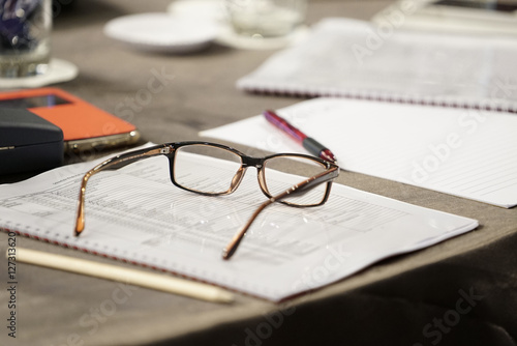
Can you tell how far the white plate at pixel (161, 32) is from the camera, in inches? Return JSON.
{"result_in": 53.0}
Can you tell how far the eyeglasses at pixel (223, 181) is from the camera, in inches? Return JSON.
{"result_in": 33.1}
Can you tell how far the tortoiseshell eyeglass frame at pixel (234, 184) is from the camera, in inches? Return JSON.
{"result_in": 32.4}
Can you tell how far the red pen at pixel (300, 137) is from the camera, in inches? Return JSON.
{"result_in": 37.1}
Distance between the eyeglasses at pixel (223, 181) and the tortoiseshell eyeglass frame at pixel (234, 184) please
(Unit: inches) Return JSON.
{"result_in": 0.8}
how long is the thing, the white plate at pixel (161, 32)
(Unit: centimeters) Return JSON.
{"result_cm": 13.6}
